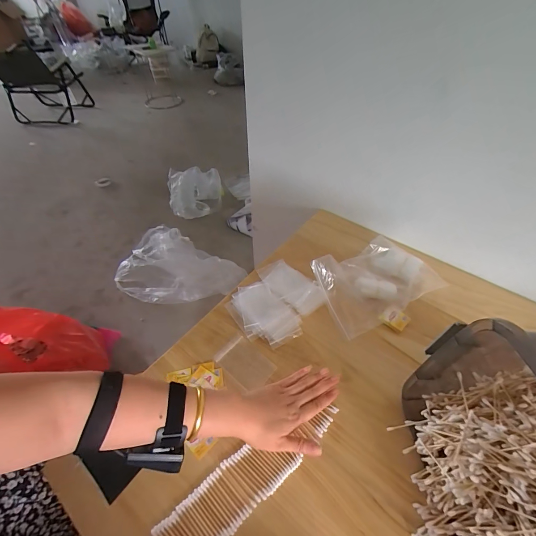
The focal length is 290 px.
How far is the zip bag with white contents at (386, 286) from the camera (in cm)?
62.2
